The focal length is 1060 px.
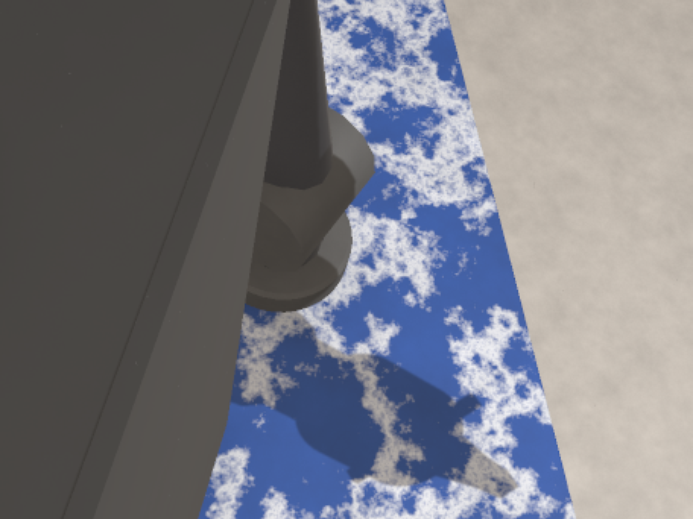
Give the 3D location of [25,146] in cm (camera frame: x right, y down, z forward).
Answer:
(-10.3, -3.6, 33.3)

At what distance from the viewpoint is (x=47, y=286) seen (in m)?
0.313

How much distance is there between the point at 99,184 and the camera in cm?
33.1

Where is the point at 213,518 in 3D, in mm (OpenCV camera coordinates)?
(-108, 210, 863)

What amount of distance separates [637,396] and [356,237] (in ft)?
3.639

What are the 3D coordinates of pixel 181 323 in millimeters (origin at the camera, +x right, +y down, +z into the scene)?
(-57, 22, 362)

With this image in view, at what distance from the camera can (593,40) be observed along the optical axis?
7.601 feet

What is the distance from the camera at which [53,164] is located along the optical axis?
332mm

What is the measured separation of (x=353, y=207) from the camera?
1.014 m

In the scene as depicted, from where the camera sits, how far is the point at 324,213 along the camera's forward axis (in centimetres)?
84.2

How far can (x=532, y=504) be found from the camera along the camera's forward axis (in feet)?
2.983

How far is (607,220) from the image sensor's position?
2.111 metres

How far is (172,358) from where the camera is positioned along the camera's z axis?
364 mm
